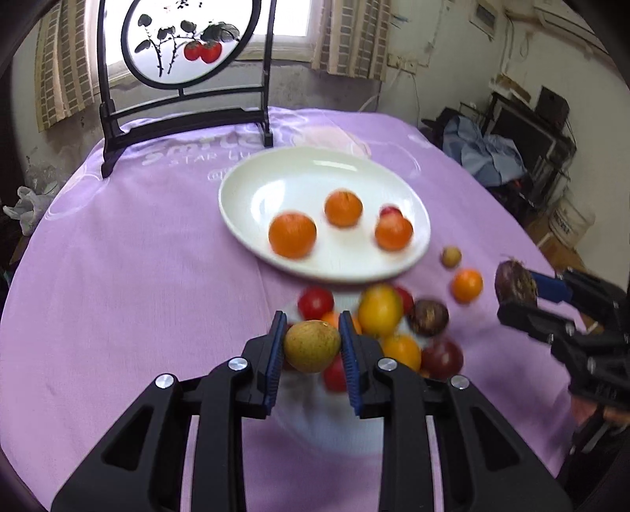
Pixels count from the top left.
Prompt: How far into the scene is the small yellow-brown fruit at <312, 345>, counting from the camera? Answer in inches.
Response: 3.9 inches

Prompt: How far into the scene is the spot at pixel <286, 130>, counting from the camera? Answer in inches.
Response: 18.4 inches

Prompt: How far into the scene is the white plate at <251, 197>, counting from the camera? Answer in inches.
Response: 11.4 inches

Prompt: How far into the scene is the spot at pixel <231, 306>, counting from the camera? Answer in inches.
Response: 8.0 inches

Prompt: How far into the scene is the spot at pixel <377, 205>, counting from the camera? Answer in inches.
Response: 12.6 inches

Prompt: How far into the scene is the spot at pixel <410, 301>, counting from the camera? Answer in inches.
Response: 8.1 inches

